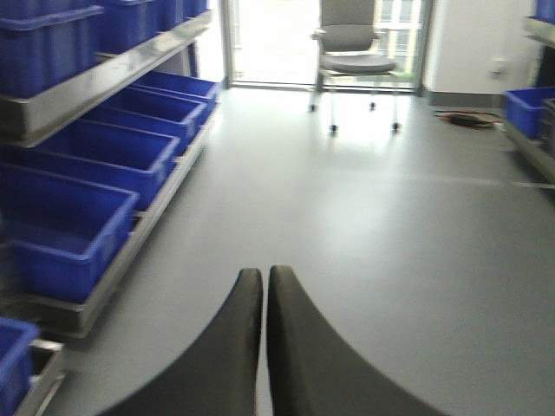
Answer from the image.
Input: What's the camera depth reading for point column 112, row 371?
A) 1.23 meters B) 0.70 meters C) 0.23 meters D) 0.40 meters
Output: A) 1.23 meters
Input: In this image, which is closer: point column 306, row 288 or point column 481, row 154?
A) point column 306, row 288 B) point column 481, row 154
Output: A) point column 306, row 288
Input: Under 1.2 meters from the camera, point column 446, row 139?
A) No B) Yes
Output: A) No
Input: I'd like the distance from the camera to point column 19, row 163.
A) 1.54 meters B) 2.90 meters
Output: A) 1.54 meters
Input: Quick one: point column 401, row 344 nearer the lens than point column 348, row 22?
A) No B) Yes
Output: B) Yes
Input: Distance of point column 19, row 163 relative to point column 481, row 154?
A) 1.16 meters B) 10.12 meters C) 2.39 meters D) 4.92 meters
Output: C) 2.39 meters
